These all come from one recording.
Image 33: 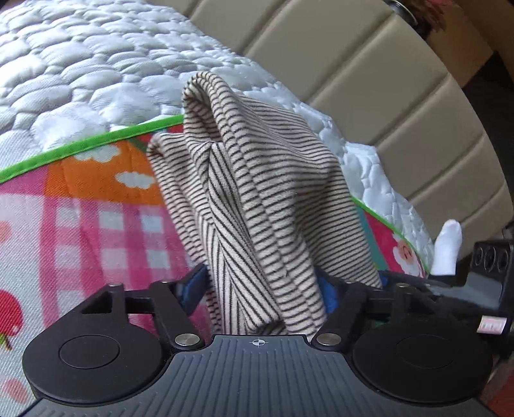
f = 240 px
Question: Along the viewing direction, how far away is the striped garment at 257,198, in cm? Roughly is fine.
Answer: 11cm

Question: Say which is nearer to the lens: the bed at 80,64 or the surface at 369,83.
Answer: The bed at 80,64

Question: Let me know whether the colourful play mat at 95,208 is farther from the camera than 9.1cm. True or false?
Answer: True

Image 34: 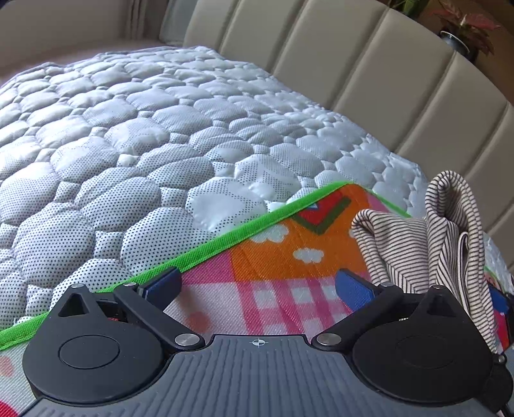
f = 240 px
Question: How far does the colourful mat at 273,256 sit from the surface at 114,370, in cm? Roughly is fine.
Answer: 15cm

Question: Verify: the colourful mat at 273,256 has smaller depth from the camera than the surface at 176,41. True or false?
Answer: True

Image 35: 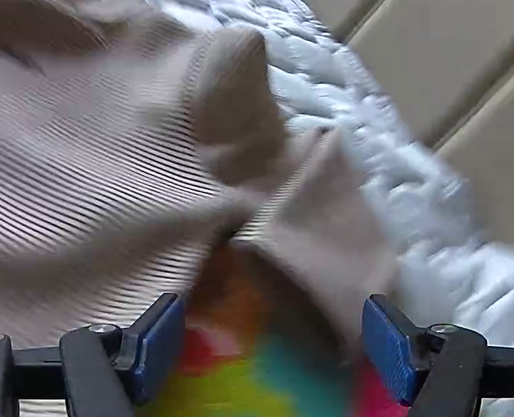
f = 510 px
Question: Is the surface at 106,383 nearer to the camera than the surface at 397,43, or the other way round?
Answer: The surface at 106,383

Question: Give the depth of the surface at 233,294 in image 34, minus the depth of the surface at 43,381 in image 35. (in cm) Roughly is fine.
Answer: 7cm

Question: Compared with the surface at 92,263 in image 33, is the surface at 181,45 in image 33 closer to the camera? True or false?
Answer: False

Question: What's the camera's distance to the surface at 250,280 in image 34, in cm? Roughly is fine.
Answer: 17cm

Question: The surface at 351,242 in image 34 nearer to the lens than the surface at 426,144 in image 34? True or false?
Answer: True

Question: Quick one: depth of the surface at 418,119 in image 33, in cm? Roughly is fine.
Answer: 43cm

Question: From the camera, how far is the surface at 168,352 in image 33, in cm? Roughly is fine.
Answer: 6cm

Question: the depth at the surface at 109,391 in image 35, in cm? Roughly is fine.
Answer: 7cm

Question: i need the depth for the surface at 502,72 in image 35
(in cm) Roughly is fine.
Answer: 47cm

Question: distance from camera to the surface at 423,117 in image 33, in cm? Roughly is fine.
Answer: 43cm

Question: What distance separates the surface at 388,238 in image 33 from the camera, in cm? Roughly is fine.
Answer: 35cm

